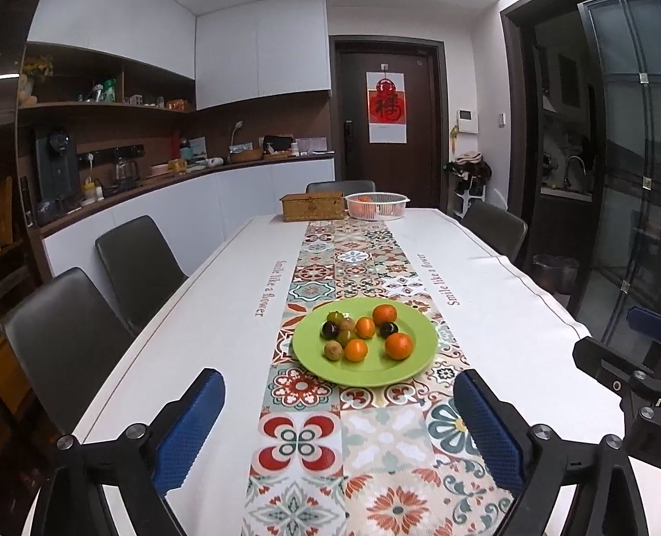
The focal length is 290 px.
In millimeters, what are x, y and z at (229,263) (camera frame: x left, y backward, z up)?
(292, -808, 17)

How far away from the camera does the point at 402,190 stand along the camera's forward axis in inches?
100.29

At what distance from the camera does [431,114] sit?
2.260m

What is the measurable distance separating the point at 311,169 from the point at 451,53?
1.671m

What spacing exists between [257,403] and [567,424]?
414 mm

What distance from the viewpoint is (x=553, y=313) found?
46.6 cm

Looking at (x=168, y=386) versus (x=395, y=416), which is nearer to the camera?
(x=395, y=416)

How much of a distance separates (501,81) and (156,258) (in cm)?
246.9

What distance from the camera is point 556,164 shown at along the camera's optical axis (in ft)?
6.805

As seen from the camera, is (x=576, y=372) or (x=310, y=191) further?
(x=310, y=191)

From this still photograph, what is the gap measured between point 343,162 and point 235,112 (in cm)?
101.3

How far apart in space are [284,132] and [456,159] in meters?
1.415

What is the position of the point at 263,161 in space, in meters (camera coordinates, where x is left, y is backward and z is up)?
(0.495, -2.016, 0.791)

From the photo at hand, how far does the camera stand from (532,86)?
4.499 ft

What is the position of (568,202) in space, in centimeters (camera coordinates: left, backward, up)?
(-191.1, -172.3, 57.6)

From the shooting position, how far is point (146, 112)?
4.750 ft

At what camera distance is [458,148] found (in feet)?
7.243

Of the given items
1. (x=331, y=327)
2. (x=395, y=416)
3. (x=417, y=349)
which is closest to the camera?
(x=395, y=416)

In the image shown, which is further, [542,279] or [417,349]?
[542,279]

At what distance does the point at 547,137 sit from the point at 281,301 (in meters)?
2.924

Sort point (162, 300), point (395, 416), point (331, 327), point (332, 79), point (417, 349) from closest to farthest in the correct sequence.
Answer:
point (395, 416) → point (417, 349) → point (331, 327) → point (162, 300) → point (332, 79)

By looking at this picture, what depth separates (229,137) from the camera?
2165 millimetres

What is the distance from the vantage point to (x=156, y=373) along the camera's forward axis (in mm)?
390
